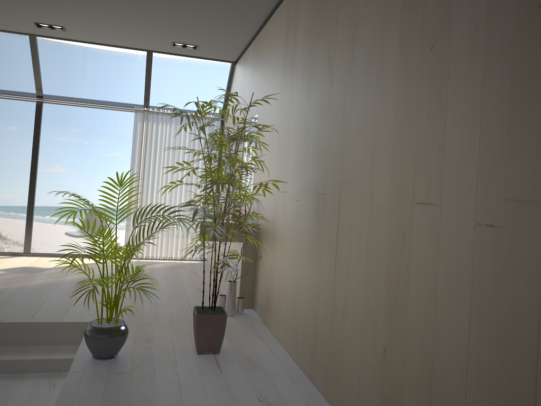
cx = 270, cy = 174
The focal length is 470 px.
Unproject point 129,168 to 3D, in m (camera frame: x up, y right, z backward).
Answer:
(0.21, -4.94, -16.36)

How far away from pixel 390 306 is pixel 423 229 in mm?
398

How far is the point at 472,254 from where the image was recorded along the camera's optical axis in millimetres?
1470

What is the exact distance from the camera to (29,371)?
3.19 metres

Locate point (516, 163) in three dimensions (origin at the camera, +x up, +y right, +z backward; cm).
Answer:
(3, 70, -132)

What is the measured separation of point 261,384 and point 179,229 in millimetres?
4112

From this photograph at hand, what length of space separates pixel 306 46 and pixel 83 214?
14.4 metres

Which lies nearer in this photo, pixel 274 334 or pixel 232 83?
pixel 274 334

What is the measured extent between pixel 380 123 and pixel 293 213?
4.31 ft

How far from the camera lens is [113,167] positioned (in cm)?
1622

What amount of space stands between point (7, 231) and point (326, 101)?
15086 millimetres

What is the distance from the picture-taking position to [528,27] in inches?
51.9

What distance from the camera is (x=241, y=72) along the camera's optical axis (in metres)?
5.78

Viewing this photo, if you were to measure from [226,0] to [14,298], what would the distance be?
3206 millimetres

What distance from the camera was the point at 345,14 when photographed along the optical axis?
8.66ft

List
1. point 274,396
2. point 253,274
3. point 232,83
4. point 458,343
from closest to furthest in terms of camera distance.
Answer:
point 458,343
point 274,396
point 253,274
point 232,83

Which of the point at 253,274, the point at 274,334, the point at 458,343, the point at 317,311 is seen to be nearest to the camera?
the point at 458,343

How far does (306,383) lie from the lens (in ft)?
8.81

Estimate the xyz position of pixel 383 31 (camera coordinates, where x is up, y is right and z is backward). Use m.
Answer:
(0.66, 0.52, -2.17)

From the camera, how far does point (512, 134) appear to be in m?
1.34

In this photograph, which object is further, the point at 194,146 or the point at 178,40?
the point at 194,146

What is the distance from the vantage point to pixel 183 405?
7.59 feet

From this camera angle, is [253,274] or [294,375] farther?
[253,274]
